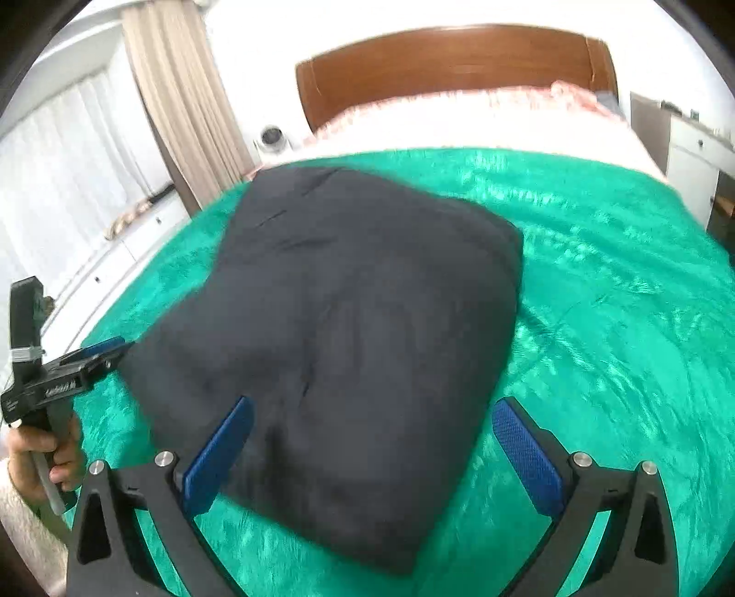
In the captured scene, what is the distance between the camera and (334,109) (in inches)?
54.02

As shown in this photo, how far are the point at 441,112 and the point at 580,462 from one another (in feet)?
4.191

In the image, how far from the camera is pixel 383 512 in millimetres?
119

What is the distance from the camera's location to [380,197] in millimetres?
237

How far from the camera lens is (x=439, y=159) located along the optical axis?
0.603 meters

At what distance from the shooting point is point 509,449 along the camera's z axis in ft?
0.304

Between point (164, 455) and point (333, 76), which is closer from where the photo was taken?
point (164, 455)

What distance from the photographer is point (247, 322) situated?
18.5 cm

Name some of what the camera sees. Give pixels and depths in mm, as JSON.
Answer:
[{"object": "green bedspread", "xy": [597, 284], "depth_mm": 235}, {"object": "dark garment", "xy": [349, 330], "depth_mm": 178}]

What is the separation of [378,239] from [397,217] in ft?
0.096

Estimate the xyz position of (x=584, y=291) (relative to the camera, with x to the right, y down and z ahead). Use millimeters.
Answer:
(217, -24, 234)

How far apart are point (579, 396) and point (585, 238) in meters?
0.241

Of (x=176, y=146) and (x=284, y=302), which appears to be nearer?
(x=284, y=302)

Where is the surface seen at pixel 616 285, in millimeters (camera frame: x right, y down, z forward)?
(265, -32, 225)

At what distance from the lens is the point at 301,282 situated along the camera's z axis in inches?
7.85

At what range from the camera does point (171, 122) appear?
1164mm

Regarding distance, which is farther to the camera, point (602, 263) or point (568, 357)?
point (602, 263)

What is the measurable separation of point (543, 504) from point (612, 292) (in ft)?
0.883
